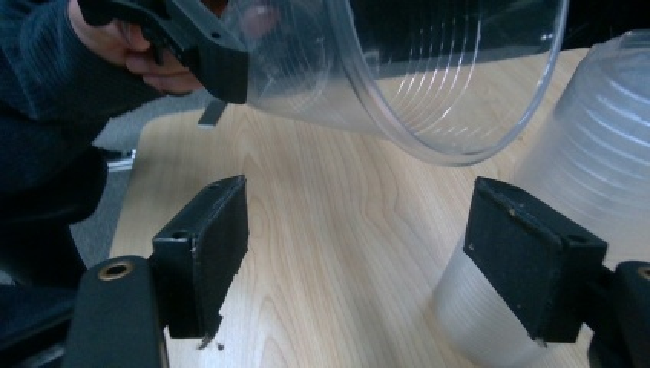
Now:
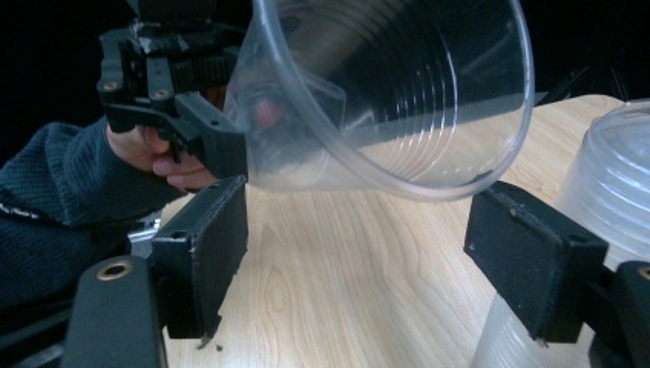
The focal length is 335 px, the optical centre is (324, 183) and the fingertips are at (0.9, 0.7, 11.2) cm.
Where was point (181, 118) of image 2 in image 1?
[172, 21]
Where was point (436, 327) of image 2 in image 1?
[406, 258]
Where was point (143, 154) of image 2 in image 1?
[115, 46]
